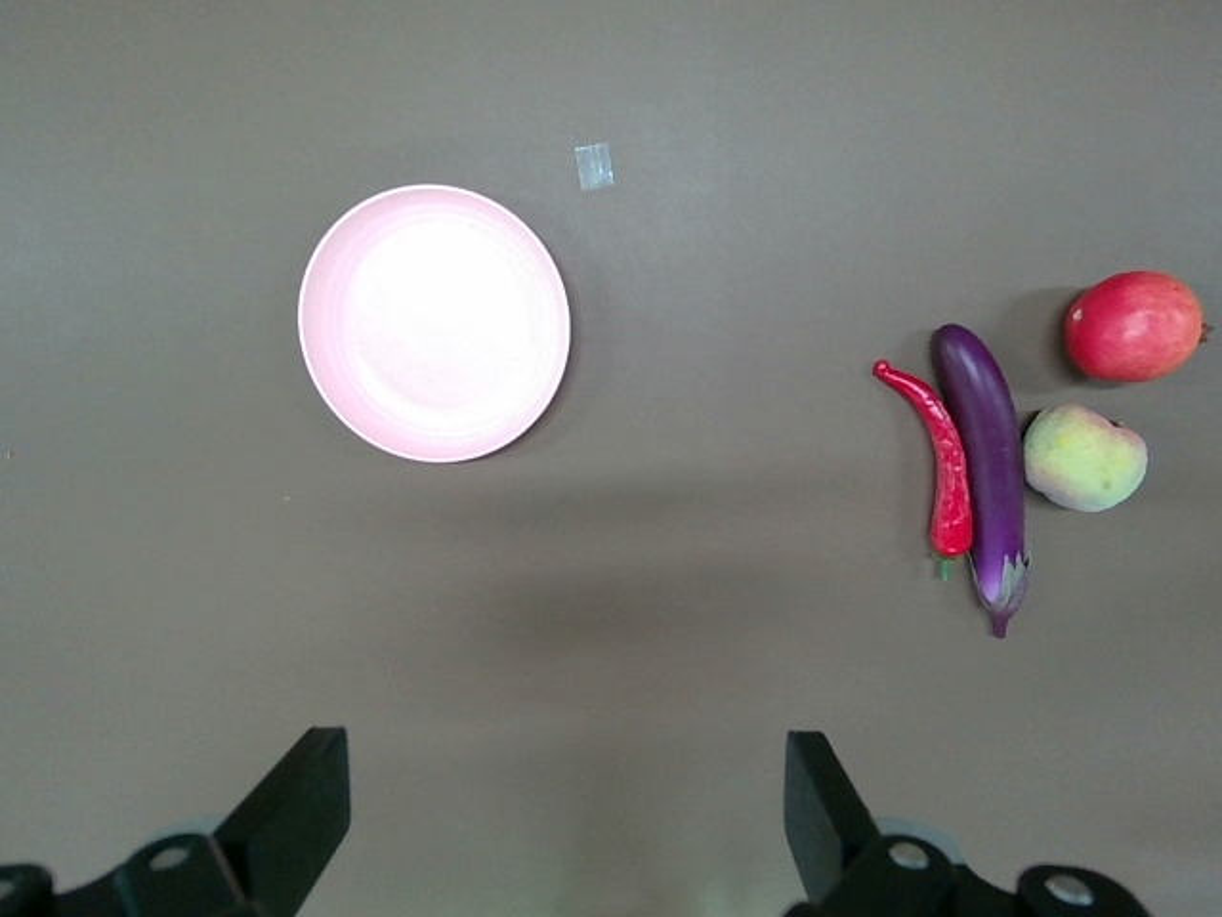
Please tell me the depth of the red chili pepper at x=951, y=501 as seen from the camera. In cm, please. A rough figure will do. Leave out the unit. Answer: 55
Guess how far the eggplant at x=974, y=386 is from the lens. In cm, please. A rough figure will do. Leave out the unit. Answer: 53
Ignore everything else; how wide is the pink plate at x=434, y=306 (cm)? A rough figure will do. Leave out the unit. Answer: 20
Compute the depth of the pink plate at x=434, y=306 in camera coordinates. In cm, please. A rough figure will do. Leave out the unit. Answer: 55
